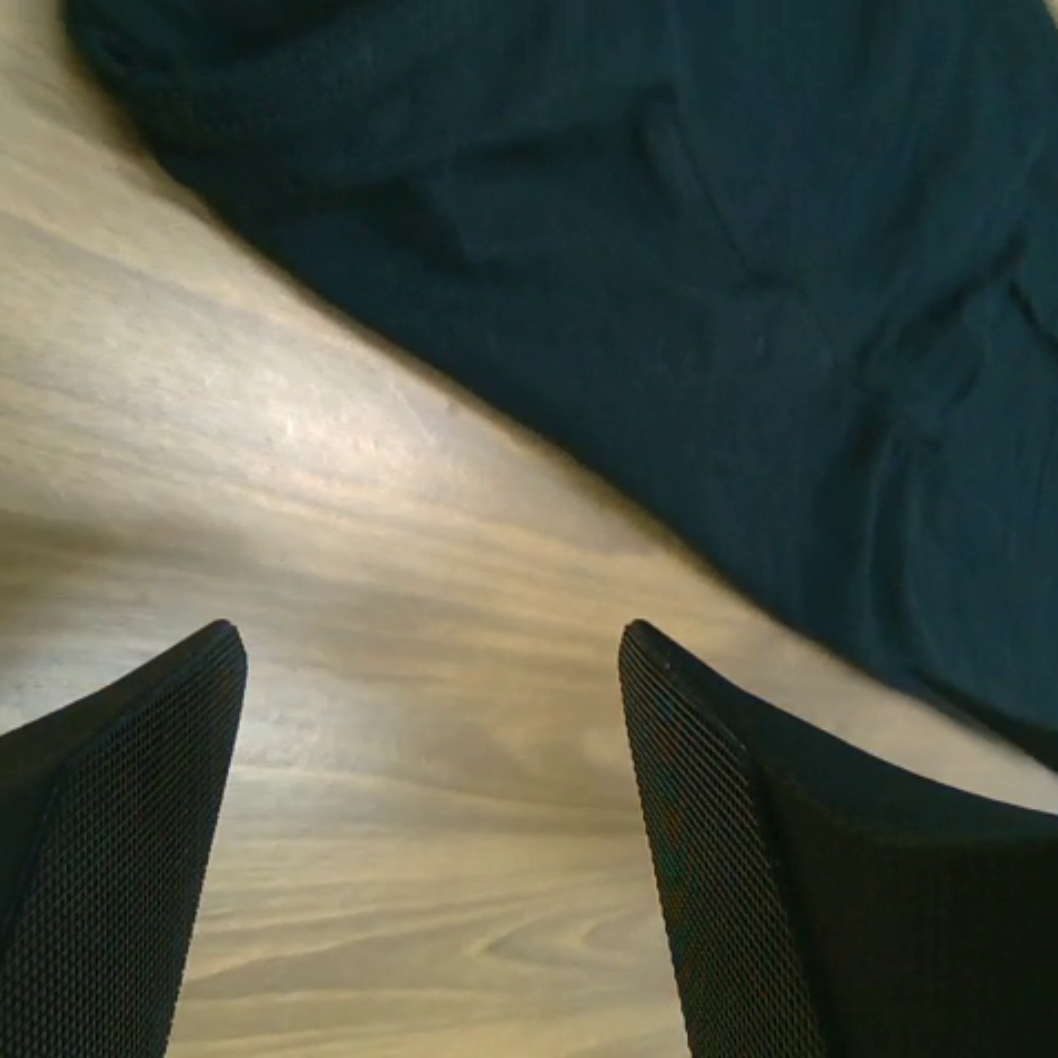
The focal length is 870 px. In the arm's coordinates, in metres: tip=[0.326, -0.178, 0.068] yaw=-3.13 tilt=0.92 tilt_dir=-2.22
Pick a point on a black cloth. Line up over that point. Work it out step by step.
Black cloth: pixel (799, 260)
Spot straight below the gripper: (278, 571)
Gap right in the picture: about 0.188 m
Gap up in the picture: about 0.077 m
Picture right, in the arm's axes = (cos(yaw), sin(yaw)) = (cos(-3.13), sin(-3.13)) = (-1.000, -0.012)
Picture up, in the arm's axes = (-sin(yaw), cos(yaw)) = (0.012, -1.000)
Move = gap right * picture right + gap up * picture up = 0.188 * (-1.000, -0.012) + 0.077 * (0.012, -1.000) = (-0.187, -0.079) m
Target = tip + move = (0.326, -0.178) + (-0.187, -0.079) = (0.139, -0.257) m
Length of the move = sqrt((-0.187)^2 + (-0.079)^2) = 0.203 m
Lined up already (within 0.02 m)? 0.203 >= 0.02, so no
